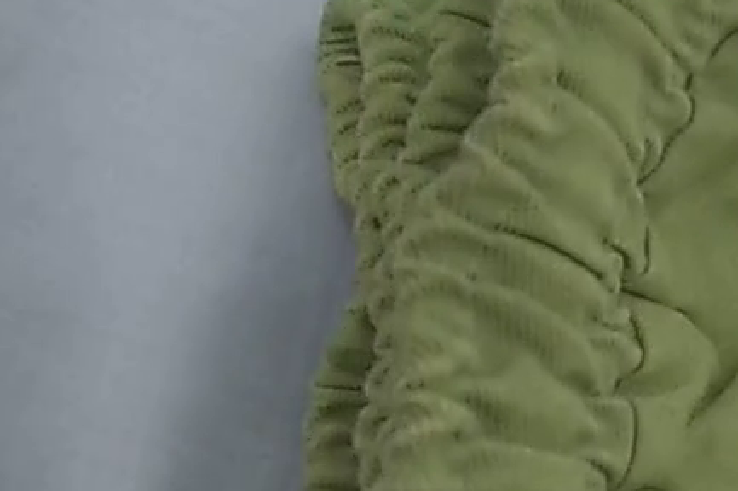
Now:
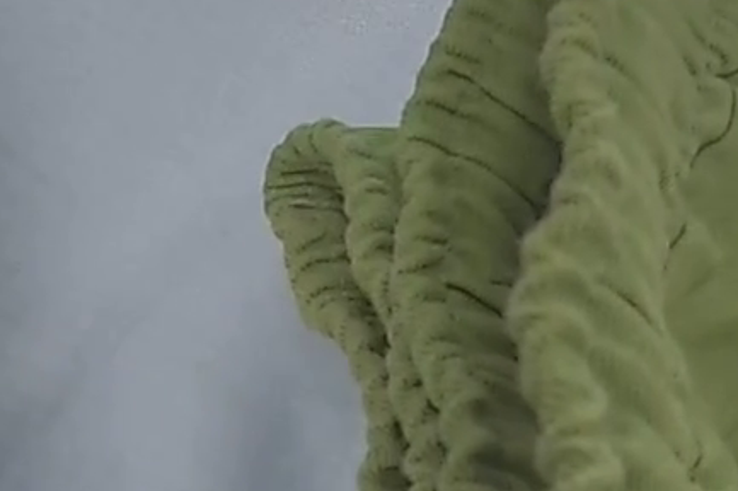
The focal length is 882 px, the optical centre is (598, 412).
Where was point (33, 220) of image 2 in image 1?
out of view
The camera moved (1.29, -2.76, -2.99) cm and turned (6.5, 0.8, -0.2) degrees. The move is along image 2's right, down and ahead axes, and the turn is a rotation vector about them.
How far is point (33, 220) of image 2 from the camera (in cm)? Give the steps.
Same point in image 1: out of view, so can't triangulate
Estimated depth ≈ 11.6 cm
